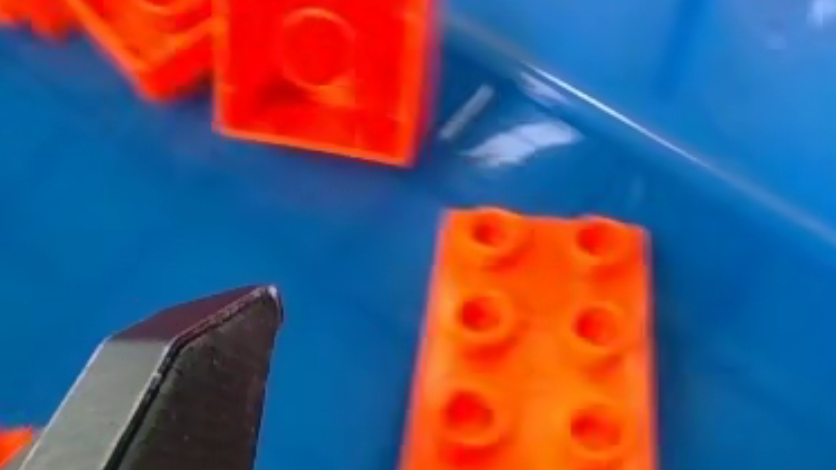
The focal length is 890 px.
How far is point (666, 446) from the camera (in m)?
0.13
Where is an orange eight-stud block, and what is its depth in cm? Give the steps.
Location: (520, 426)
Endpoints: (408, 424), (655, 436)
Apparent span = √((655 - 408)² + (436 - 424)²) = 247 px
True span ≈ 3.3 cm
Distance = focal length · true span / apparent span = 890 · 3.3 / 247 = 11.9 cm
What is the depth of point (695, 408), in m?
0.14
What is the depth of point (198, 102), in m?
0.17
